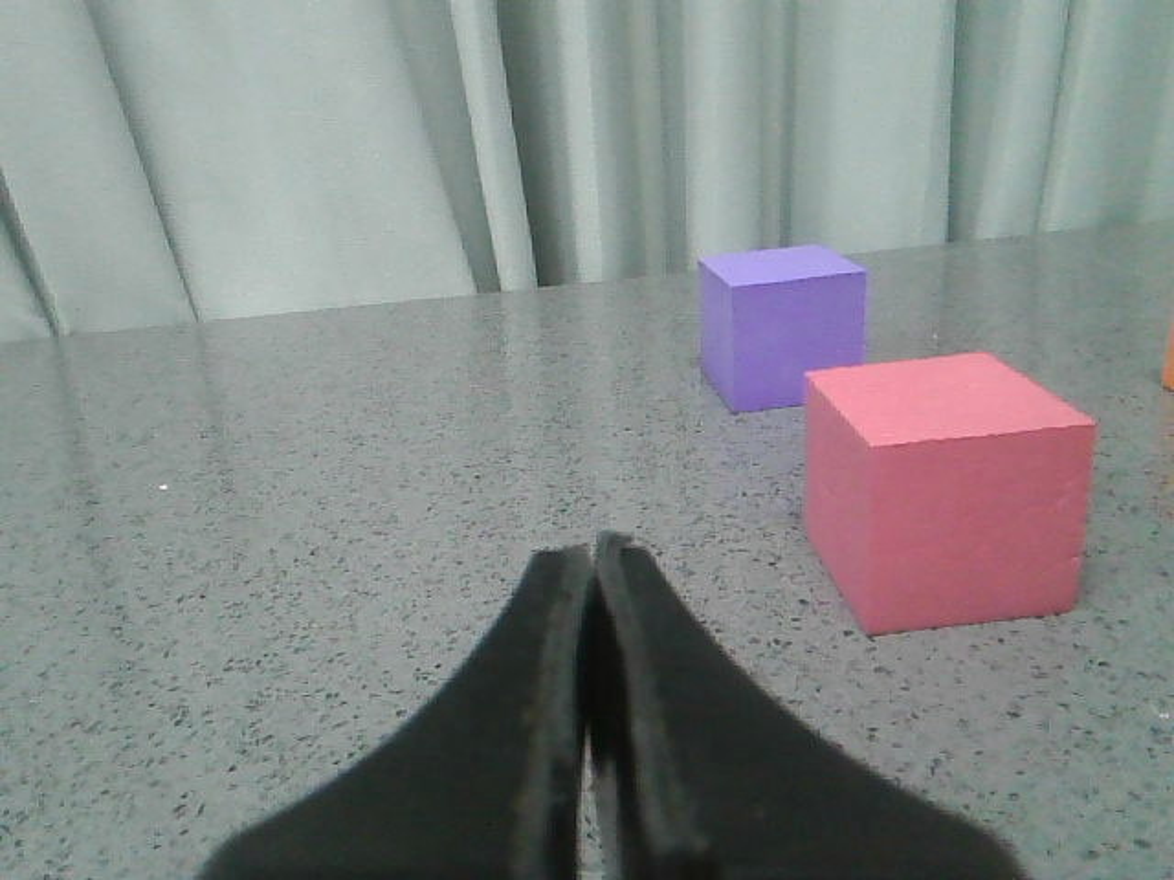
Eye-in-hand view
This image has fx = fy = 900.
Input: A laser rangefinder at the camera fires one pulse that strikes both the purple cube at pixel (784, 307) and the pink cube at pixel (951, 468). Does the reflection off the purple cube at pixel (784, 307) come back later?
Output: yes
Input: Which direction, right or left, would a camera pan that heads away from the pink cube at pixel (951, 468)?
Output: left
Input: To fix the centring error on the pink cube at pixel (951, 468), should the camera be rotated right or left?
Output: right
